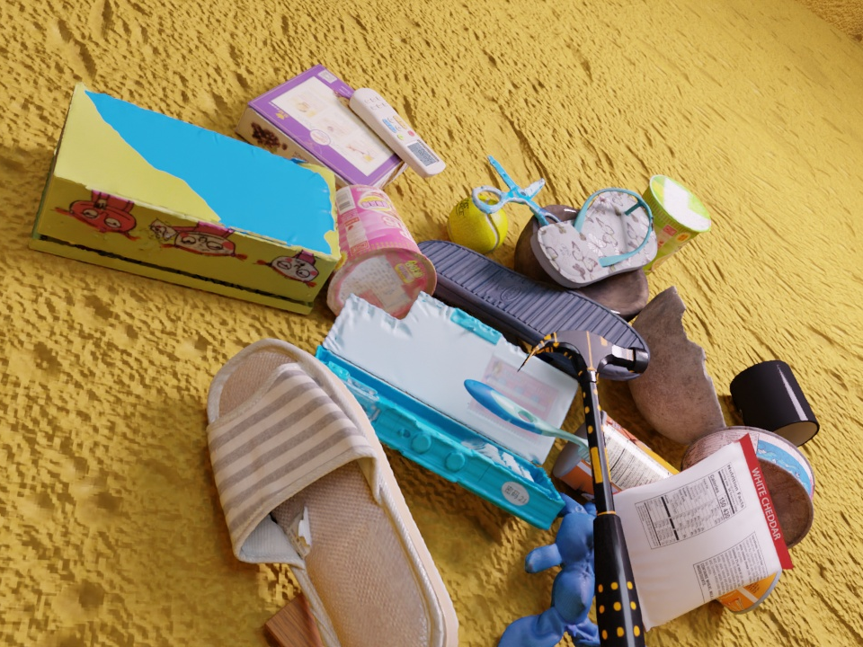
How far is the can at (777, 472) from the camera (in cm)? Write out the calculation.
Opposite edges: (692, 443), (809, 531)
True size across the line of sight ≈ 14.3 cm
Size in the image = sqrt((809 - 692)^2 + (531 - 443)^2) = 146 px
Focal length ≈ 820 px
Depth = focal length * true size / size in the image = 820 * 14.3 / 146 = 80.3 cm
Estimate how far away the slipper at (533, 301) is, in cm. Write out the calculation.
Opposite edges: (420, 250), (648, 351)
True size across the line of sight ≈ 24.8 cm
Size in the image = sqrt((648 - 420)^2 + (351 - 250)^2) = 249 px
Depth = focal length * true size / size in the image = 820 * 24.8 / 249 = 81.7 cm
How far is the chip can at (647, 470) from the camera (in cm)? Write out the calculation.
Opposite edges: (564, 445), (765, 599)
True size across the line of sight ≈ 23.6 cm
Size in the image = sqrt((765 - 564)^2 + (599 - 445)^2) = 253 px
Depth = focal length * true size / size in the image = 820 * 23.6 / 253 = 76.5 cm
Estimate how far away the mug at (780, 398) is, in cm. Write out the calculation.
Opposite edges: (754, 365), (796, 446)
True size across the line of sight ≈ 11.2 cm
Size in the image = sqrt((796 - 754)^2 + (446 - 365)^2) = 91 px
Depth = focal length * true size / size in the image = 820 * 11.2 / 91 = 100.9 cm
